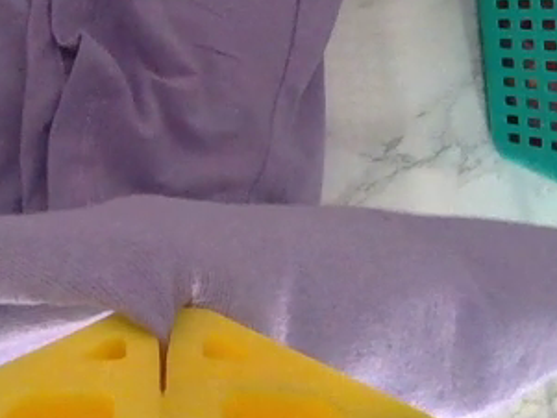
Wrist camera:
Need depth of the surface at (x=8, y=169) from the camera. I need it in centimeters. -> 24 cm
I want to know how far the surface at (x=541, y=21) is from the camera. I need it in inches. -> 15 in
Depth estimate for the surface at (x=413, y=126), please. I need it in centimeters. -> 39 cm
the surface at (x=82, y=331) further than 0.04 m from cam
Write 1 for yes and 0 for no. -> 1
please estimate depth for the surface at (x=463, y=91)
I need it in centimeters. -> 42 cm
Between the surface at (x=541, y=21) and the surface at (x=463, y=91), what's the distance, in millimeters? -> 57 mm
